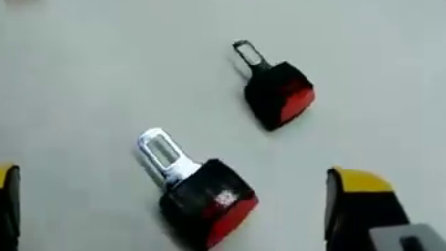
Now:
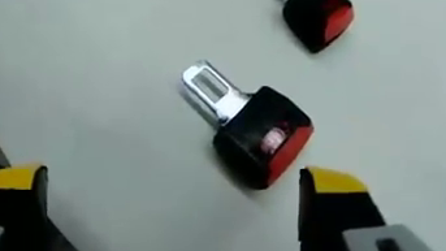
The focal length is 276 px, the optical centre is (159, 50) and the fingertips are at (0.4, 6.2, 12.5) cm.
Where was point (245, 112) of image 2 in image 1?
[192, 179]
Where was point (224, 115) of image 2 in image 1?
[172, 179]
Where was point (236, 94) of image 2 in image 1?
[186, 161]
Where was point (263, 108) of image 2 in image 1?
[210, 178]
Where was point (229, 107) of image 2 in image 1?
[178, 172]
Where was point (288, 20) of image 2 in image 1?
[248, 97]
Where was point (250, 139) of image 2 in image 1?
[194, 204]
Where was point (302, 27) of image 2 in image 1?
[260, 106]
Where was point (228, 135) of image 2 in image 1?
[173, 199]
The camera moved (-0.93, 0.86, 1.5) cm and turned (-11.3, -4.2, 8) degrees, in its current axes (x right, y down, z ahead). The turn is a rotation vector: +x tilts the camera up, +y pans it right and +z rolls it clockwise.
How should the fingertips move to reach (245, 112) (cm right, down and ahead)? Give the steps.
Match in image 1: (192, 179)
Lens distortion: large, but it has little effect on this depth
With the camera's turn undone = (192, 179) rotated by (11.3, 4.2, -8) degrees = (223, 112)
Shift in x = 223 - 245 = -22 px
Pixels from centre = 223 - 159 = 64 px
Depth = (focal length × move right - pixels from centre × move ahead) / shift = (276 × (-0.93) - 64 × 1.5) / (-22) = (-256.68 - 96) / (-22) = -352.68 / (-22) = 16.0 cm
Right of the camera ≈ 5.2 cm
Down from the camera ≈ 3.8 cm
From the fingertips = (right, down, depth) - fingertips = (5.2, 3.8, 16.0) - (0.4, 6.2, 12.5) = (4.8, -2.4, 3.5) cm
Between the fingers? no
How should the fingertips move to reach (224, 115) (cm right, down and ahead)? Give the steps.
Match in image 1: (172, 179)
Lens distortion: large, but it has little effect on this depth
With the camera's turn undone = (172, 179) rotated by (11.3, 4.2, -8) degrees = (204, 114)
Shift in x = 204 - 224 = -20 px
Pixels from centre = 204 - 159 = 45 px
Depth = (focal length × move right - pixels from centre × move ahead) / shift = (276 × (-0.93) - 45 × 1.5) / (-20) = (-256.68 - 67.5) / (-20) = -324.18 / (-20) = 16.2 cm
Right of the camera = (x - centre x) × depth / focal length = (224 - 159) × 16.2 / 276 = 3.8 cm
Down from the camera = (y - centre y) × depth / focal length = (115 - 50) × 16.2 / 276 = 3.8 cm
From the fingertips = (right, down, depth) - fingertips = (3.8, 3.8, 16.2) - (0.4, 6.2, 12.5) = (3.4, -2.4, 3.7) cm
Between the fingers? no
